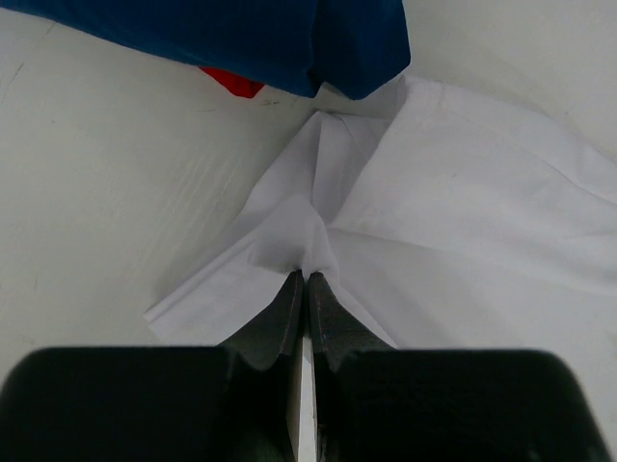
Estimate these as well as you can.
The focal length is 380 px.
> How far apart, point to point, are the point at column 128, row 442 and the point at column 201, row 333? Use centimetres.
18.4
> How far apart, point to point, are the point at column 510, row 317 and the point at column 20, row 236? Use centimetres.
26.6
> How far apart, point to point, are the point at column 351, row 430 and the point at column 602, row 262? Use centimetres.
22.4
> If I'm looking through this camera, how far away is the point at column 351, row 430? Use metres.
0.032
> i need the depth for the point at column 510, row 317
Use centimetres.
20.1
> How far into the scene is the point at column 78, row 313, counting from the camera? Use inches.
8.0
